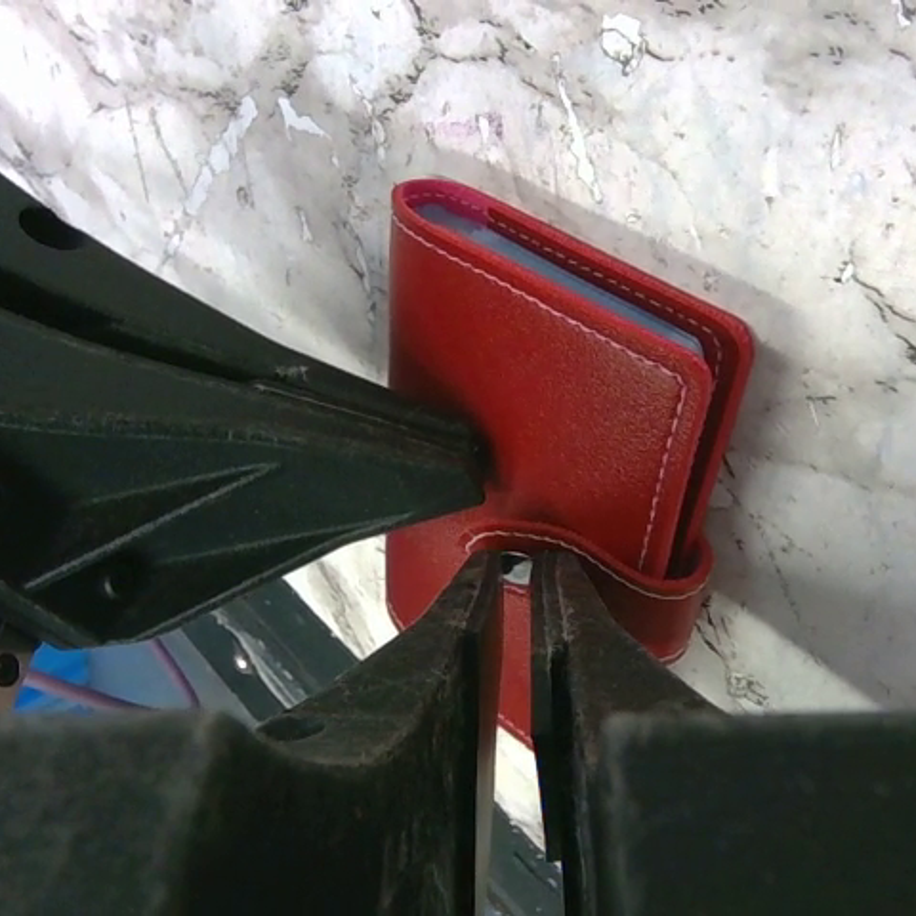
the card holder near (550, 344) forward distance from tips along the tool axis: 1.9 cm
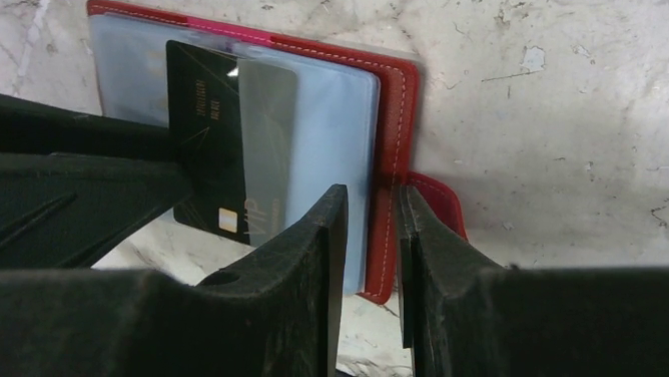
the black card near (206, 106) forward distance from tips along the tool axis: 3.7 cm
